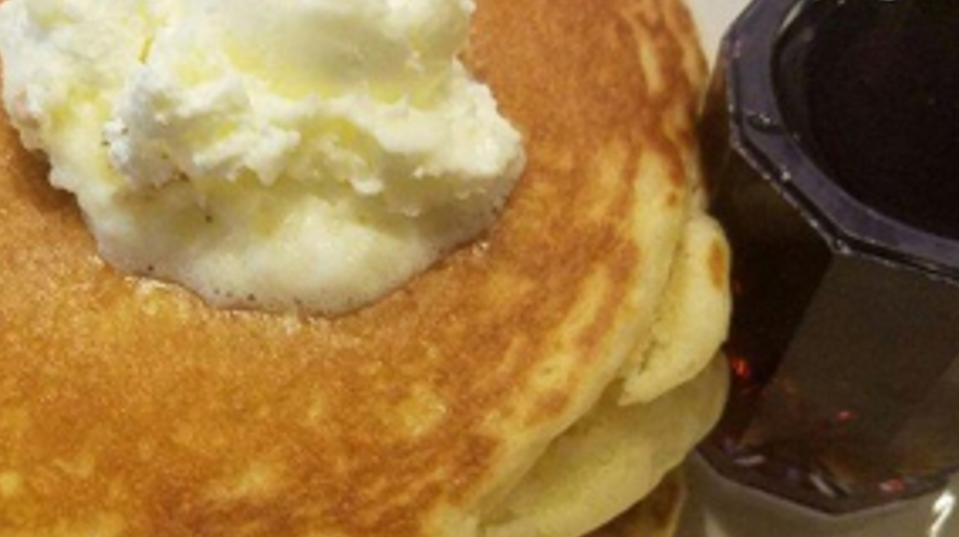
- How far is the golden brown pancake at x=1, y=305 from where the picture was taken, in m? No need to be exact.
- About 0.29 metres.
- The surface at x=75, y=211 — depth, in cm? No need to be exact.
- About 30 centimetres.
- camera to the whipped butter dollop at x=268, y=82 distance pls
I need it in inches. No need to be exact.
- About 11 inches.
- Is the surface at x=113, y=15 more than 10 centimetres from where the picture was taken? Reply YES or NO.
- YES.
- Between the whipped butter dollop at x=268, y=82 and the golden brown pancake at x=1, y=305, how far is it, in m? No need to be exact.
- About 0.04 metres.
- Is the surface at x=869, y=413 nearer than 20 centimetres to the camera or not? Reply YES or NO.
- NO.
